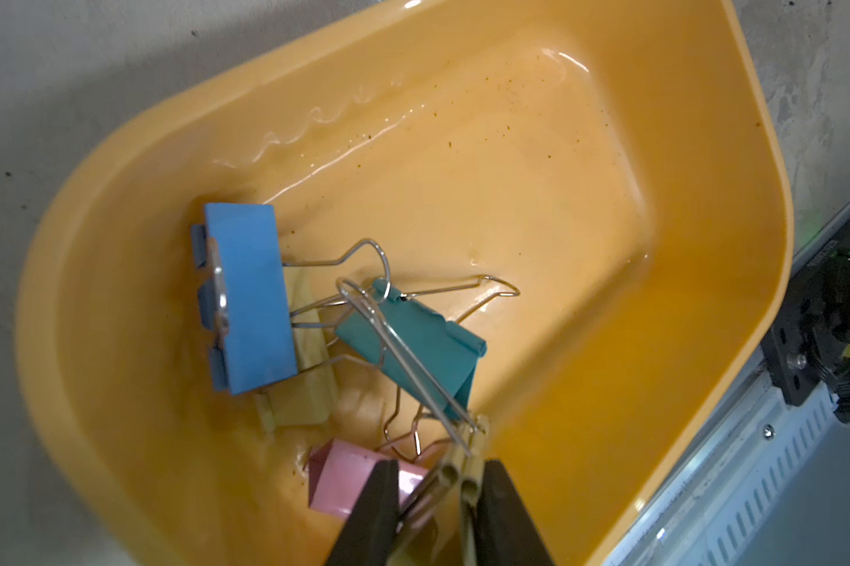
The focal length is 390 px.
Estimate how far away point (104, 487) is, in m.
0.071
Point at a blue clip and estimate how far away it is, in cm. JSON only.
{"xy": [241, 294], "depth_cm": 11.1}
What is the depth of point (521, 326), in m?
0.184
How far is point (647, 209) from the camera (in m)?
0.218
